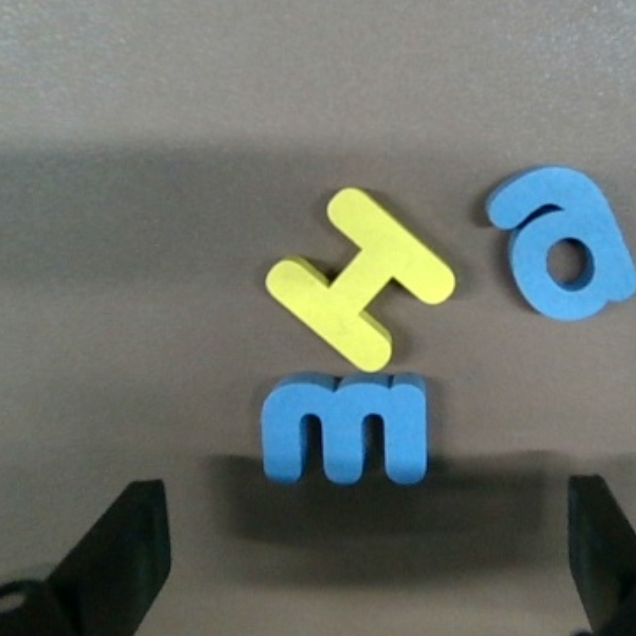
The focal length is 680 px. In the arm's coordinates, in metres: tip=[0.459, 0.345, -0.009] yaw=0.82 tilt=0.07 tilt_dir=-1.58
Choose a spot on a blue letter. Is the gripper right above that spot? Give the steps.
Blue letter: pixel (346, 403)
Where the gripper would land: (369, 487)
Offset right in the image: about -0.004 m
Offset up in the image: about 0.026 m
Image right, in the arm's axes = (cos(yaw), sin(yaw)) = (cos(0.82), sin(0.82)) = (0.682, 0.731)
Image up, in the arm's axes = (-sin(yaw), cos(yaw)) = (-0.731, 0.682)
Move = offset right * image right + offset up * image up = -0.004 * (0.682, 0.731) + 0.026 * (-0.731, 0.682) = (-0.022, 0.015) m
Goal = tip + move = (0.459, 0.345) + (-0.022, 0.015) = (0.437, 0.360) m
Distance to move = sqrt((-0.022)^2 + 0.015^2) = 0.027 m
Lined up (within 0.02 m)? 0.027 >= 0.02, so no
